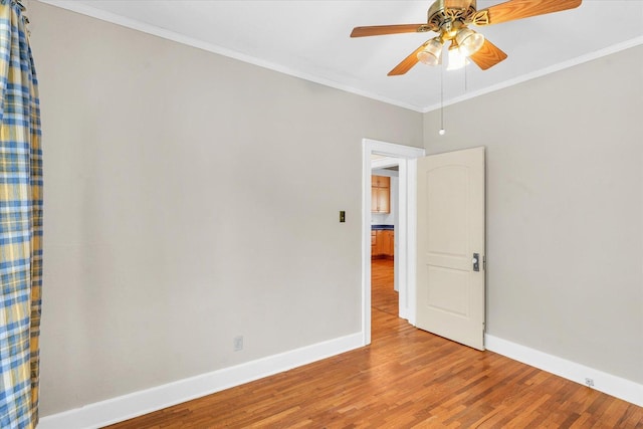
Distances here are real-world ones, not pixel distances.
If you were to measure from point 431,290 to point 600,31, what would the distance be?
2763mm

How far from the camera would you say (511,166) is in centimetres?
312

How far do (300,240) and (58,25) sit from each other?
2279 millimetres

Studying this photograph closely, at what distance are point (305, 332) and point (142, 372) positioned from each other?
1355 mm

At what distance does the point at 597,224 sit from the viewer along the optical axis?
101 inches

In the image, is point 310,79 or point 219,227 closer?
point 219,227

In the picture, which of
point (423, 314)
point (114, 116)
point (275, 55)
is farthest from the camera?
point (423, 314)

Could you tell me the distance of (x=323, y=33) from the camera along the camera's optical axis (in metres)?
2.33

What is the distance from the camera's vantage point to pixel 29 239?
1316 millimetres

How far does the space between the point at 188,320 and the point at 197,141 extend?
1390mm

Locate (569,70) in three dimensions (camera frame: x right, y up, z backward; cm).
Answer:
(217, 126, -273)

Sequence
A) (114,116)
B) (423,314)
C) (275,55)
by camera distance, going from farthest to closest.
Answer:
(423,314) → (275,55) → (114,116)

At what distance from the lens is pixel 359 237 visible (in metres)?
3.33

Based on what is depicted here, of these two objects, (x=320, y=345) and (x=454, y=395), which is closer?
(x=454, y=395)

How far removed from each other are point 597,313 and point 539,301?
43 cm

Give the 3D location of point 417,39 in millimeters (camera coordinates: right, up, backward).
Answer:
(740, 1349, -2404)

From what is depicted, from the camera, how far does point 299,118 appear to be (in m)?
2.94

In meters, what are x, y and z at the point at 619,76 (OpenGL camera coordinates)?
(2.35, 1.09, -2.46)

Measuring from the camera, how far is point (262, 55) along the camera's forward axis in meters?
2.66

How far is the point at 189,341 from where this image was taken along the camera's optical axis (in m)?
2.39

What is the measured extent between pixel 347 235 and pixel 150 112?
204cm

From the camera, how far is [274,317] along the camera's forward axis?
9.14 feet
